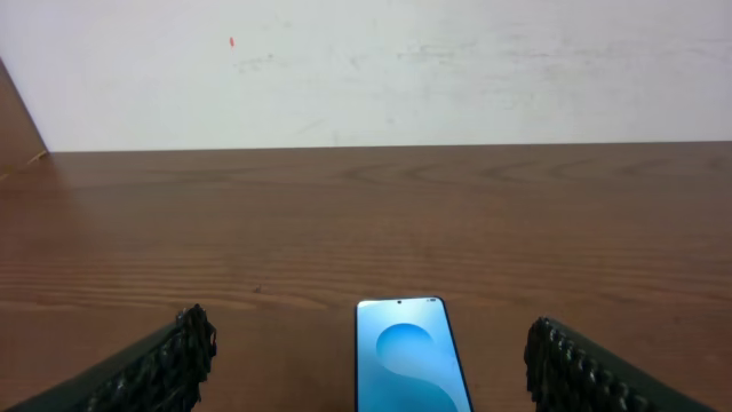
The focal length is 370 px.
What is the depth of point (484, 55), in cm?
54.1
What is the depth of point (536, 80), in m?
0.560
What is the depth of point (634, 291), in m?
0.328
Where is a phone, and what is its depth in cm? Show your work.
Location: (410, 379)
Opposite edges: (356, 354), (458, 354)
Span in the image = 458 − 356 = 102 px
True span ≈ 7.4 cm
Depth = focal length × true span ÷ span in the image = 370 × 7.4 ÷ 102 = 26.8 cm
